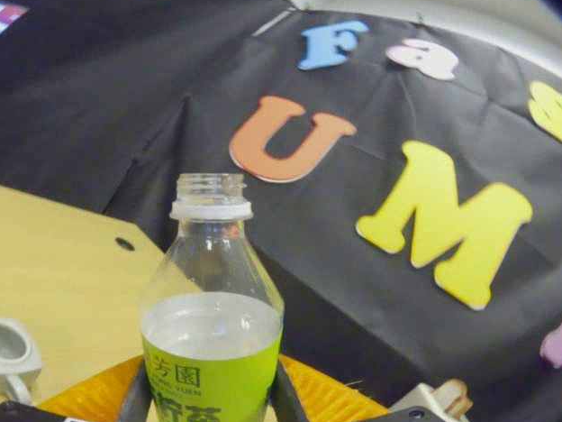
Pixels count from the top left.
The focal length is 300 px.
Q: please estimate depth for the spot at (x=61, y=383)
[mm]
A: 172 mm
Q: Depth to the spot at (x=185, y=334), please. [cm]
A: 8.9 cm
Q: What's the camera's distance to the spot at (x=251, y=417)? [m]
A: 0.101 m
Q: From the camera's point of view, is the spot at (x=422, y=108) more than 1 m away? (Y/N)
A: N
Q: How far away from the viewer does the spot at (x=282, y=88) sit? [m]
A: 0.912 m
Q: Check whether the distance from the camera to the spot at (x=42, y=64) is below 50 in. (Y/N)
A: Y
